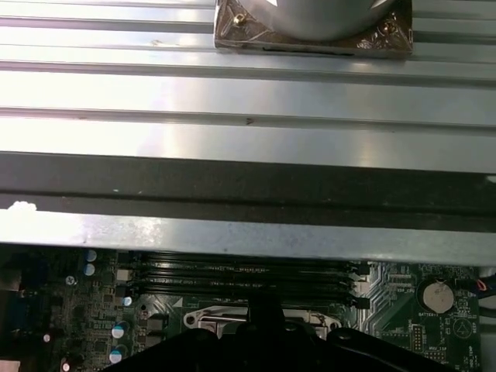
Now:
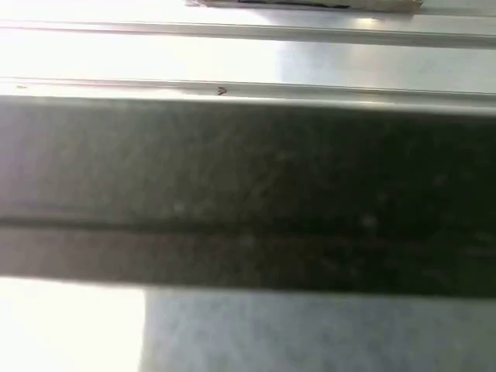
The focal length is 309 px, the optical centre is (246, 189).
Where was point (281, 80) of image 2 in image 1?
[299, 113]
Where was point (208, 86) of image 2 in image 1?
[239, 117]
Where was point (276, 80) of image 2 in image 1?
[295, 113]
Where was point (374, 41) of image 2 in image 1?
[374, 81]
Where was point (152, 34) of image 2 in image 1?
[192, 75]
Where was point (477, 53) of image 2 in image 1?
[458, 91]
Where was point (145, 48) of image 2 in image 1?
[187, 87]
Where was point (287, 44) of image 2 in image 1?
[303, 84]
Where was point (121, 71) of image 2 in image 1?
[167, 105]
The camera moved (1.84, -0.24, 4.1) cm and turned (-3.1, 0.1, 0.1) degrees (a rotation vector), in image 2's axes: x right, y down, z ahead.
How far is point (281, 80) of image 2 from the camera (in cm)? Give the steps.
Match in image 1: (299, 113)
Lens distortion: small
Without the rotation = (299, 113) rotated by (3.1, -0.1, -0.1) degrees = (299, 95)
Shift in x = 299 - 281 = 18 px
Pixels from centre = 299 - 246 = 53 px
Depth = (focal length * move right - pixels from centre * move ahead) / shift = (309 * 1.84 - 53 * 4.1) / 18 = (568.56 - 217.3) / 18 = 351.26 / 18 = 19.5 cm
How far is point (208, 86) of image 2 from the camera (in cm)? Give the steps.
Match in image 1: (239, 117)
Lens distortion: small
Without the rotation = (239, 117) rotated by (3.1, -0.1, -0.1) degrees = (238, 99)
Shift in x = 238 - 208 = 30 px
Pixels from centre = 238 - 246 = -8 px
Depth = (focal length * move right - pixels from centre * move ahead) / shift = (309 * 1.84 - (-8) * 4.1) / 30 = (568.56 - (-32.8)) / 30 = 601.36 / 30 = 20.0 cm
